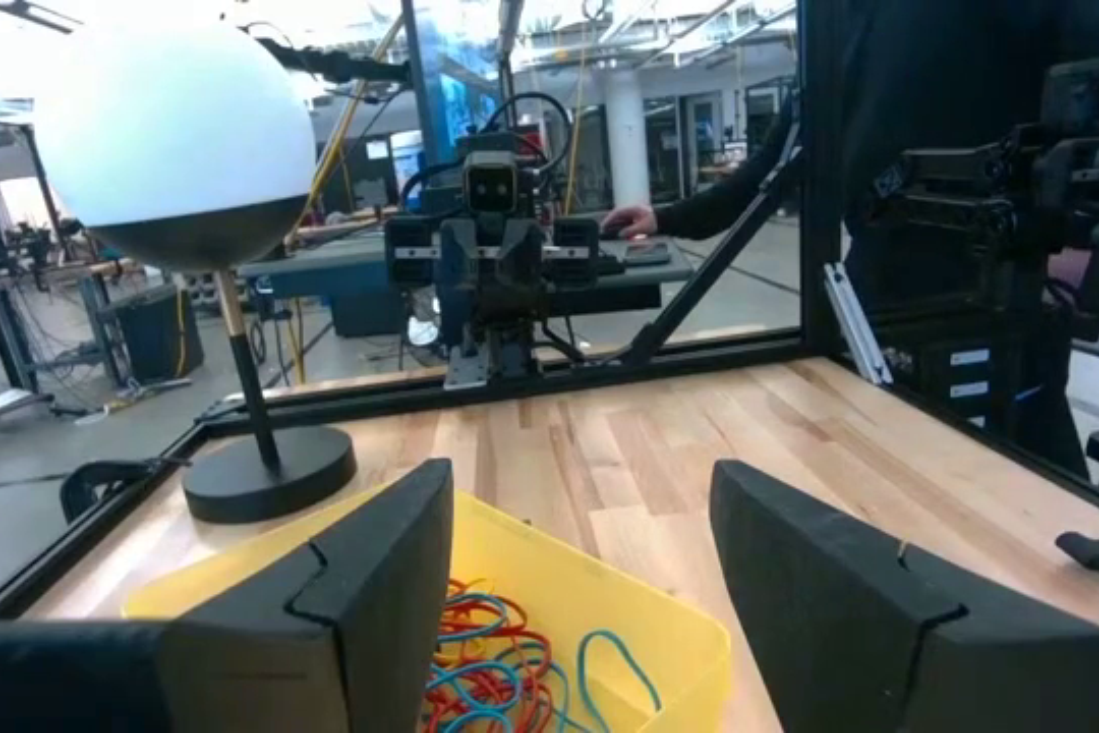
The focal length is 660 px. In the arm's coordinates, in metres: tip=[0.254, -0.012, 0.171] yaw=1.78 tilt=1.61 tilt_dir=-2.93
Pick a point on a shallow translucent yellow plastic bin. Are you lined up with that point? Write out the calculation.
Shallow translucent yellow plastic bin: pixel (489, 536)
Going straight down, the gripper lands: below the picture
Error right in the picture ≈ -0.046 m
Error up in the picture ≈ 0.207 m
Picture right, in the arm's axes = (cos(yaw), sin(yaw)) = (cos(1.78), sin(1.78)) = (-0.208, 0.978)
Picture up, in the arm's axes = (-sin(yaw), cos(yaw)) = (-0.978, -0.208)
Move = error right × picture right + error up × picture up = -0.046 × (-0.208, 0.978) + 0.207 × (-0.978, -0.208) = (-0.193, -0.088) m
New position = tip + move = (0.254, -0.012) + (-0.193, -0.088) = (0.061, -0.100) m
Length of the move = √((-0.193)² + (-0.088)²) = 0.212 m
Lined up (within 0.02 m)? 0.212 ≥ 0.02, so no
